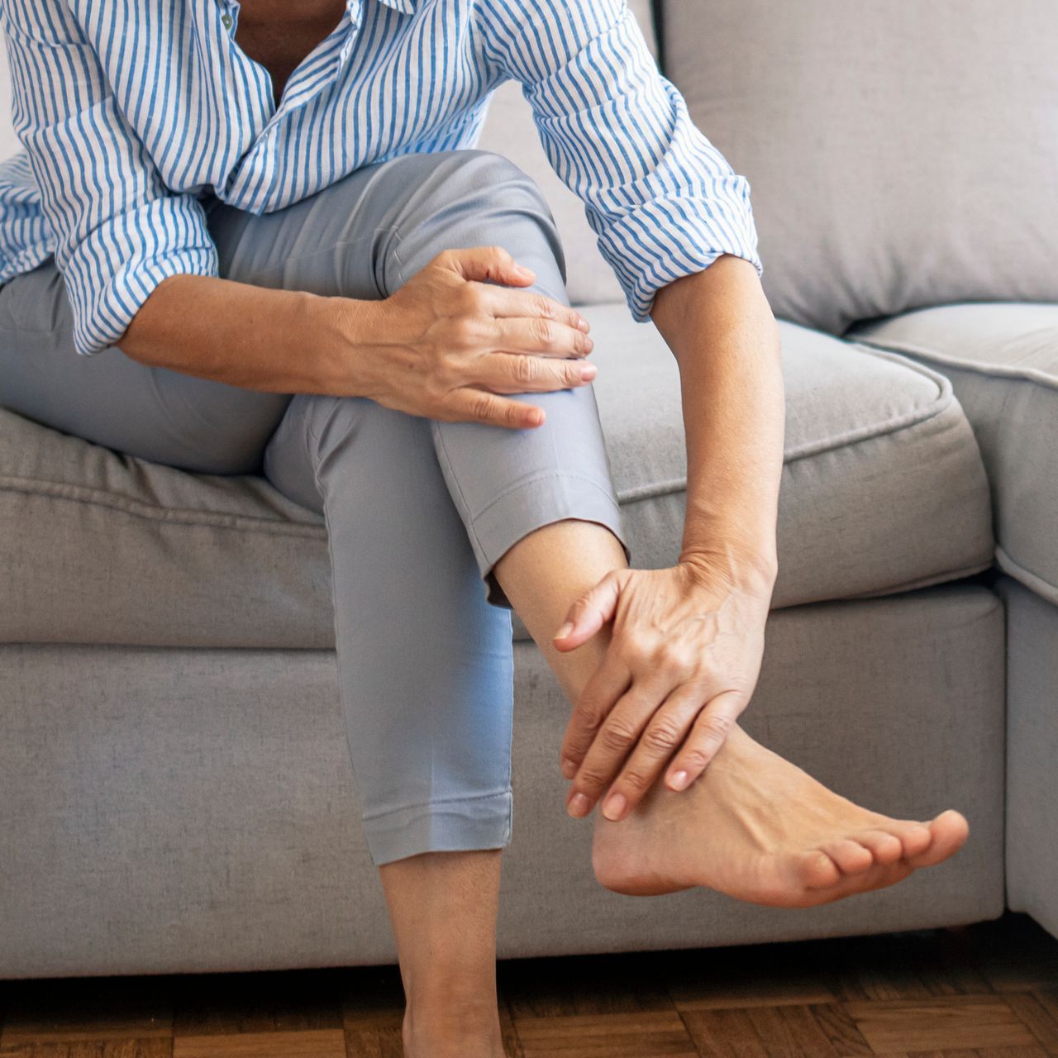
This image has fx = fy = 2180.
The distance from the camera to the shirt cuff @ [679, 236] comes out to 1.37 m.
